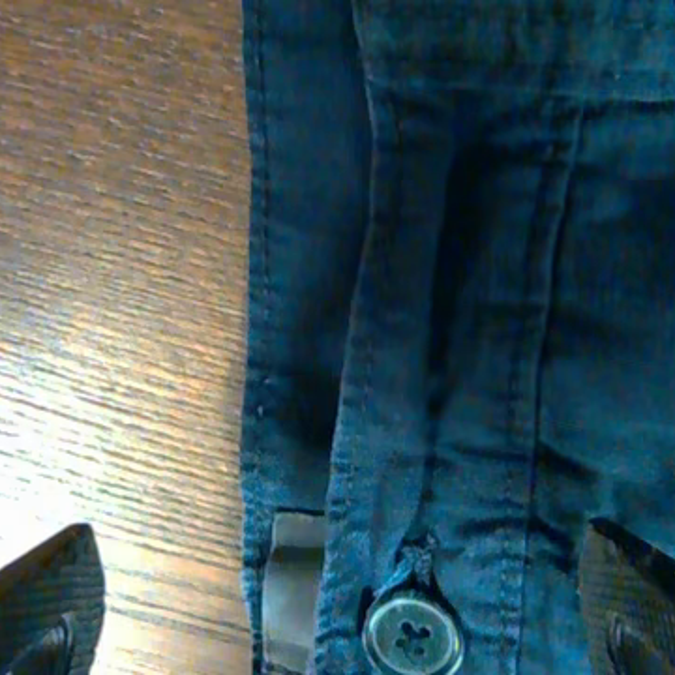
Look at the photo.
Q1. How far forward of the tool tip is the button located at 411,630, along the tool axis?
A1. 13 mm along the approach axis.

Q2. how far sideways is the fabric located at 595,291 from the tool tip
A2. Just about 43 mm right.

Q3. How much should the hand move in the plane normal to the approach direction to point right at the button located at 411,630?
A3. The in-plane displacement from the gripper axis to the button located at 411,630 amounts to 14 mm right and 34 mm down.

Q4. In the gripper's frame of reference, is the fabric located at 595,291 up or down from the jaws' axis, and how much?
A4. Target offset 34 mm up.

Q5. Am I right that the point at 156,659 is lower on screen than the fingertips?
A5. Yes.

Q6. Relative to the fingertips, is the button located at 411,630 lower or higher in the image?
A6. In the image, the button located at 411,630 appears lower than the fingertips.

